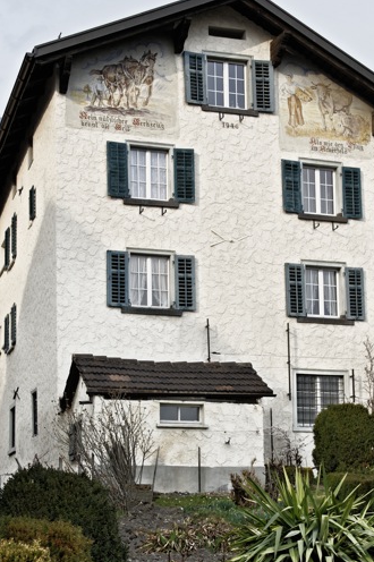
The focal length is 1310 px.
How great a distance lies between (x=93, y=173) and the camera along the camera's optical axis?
3181 centimetres

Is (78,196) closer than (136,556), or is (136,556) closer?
(136,556)

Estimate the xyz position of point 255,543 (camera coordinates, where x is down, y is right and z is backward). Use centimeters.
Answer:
(286, 75, -1433)

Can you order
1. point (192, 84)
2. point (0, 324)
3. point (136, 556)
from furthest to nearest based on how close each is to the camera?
point (0, 324)
point (192, 84)
point (136, 556)

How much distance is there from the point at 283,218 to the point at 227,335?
355cm

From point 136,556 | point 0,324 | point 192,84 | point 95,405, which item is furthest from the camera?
point 0,324

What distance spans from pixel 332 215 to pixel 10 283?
985 cm

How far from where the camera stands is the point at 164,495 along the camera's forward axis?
27574 mm

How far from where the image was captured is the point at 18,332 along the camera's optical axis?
36.2 metres

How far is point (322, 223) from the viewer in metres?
34.0

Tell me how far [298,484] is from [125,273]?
56.8 feet

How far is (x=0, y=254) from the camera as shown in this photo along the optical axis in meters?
40.4

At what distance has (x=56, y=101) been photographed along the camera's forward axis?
3170 cm

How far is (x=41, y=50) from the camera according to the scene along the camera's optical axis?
30839 millimetres

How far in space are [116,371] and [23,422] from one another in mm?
6314

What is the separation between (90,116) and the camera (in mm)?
32068

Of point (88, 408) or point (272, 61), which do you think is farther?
point (272, 61)

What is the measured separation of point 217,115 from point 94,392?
8.96m

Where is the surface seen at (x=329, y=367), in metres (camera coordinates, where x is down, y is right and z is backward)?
(2.19, 3.59, -33.19)

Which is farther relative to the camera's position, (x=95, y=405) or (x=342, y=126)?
(x=342, y=126)

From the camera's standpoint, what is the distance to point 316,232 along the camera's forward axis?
3386 centimetres

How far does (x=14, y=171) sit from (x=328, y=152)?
931cm

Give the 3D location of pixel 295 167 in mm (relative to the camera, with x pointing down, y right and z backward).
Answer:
(-2937, 2790, -33853)
